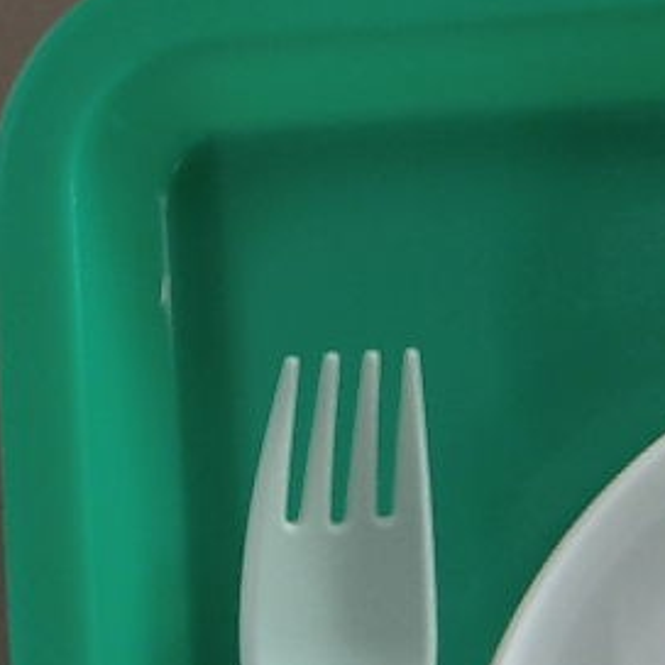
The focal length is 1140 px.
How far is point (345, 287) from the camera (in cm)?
20.6
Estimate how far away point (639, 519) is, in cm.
19.0
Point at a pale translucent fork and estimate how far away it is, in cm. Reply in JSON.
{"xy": [336, 592], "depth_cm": 15.7}
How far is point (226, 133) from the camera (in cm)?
20.7
